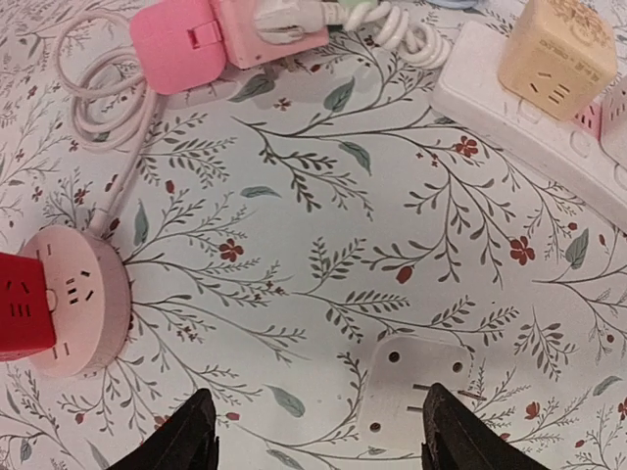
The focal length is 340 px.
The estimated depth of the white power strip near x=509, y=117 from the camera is 17 cm.
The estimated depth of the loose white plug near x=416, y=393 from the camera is 16 cm.
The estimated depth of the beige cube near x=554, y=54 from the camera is 12 cm.
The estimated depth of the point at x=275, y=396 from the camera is 17 cm.
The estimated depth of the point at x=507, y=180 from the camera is 19 cm.
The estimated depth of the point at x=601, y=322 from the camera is 17 cm.
